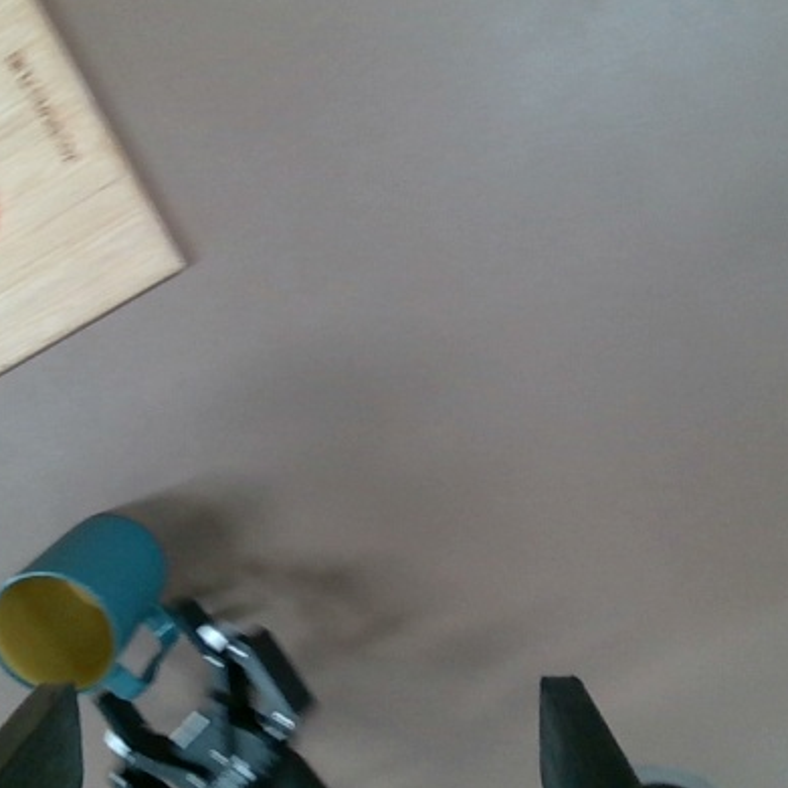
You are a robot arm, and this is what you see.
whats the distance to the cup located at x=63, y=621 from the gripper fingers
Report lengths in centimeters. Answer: 39.1 cm
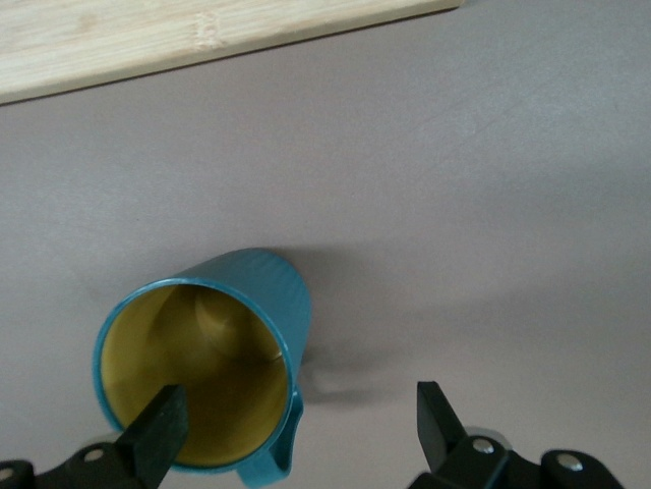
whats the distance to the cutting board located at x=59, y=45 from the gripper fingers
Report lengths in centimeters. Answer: 22.2 cm
